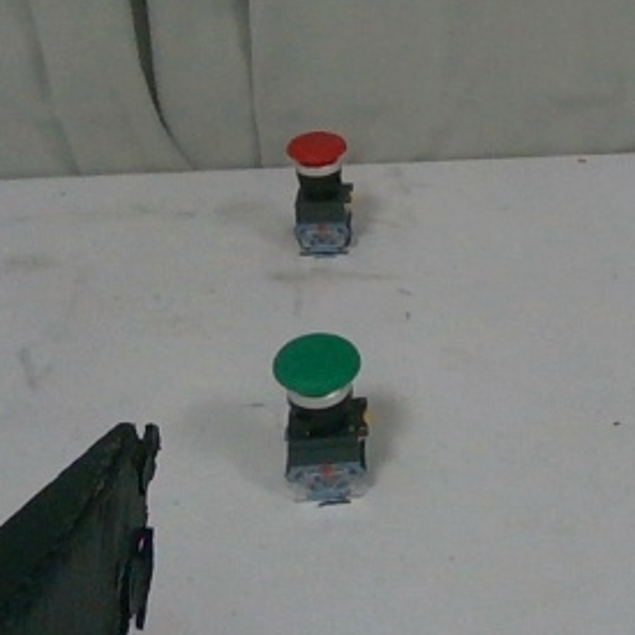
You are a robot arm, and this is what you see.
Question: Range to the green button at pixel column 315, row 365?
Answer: 39 cm.

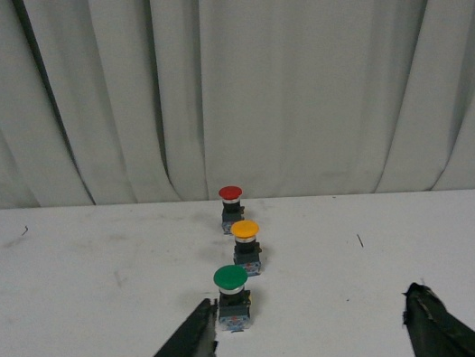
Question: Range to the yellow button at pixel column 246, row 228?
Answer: 49 cm.

